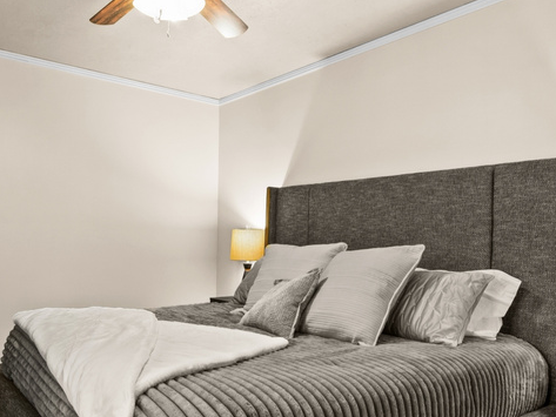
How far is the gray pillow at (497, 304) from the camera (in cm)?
248.8
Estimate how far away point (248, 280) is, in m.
3.413
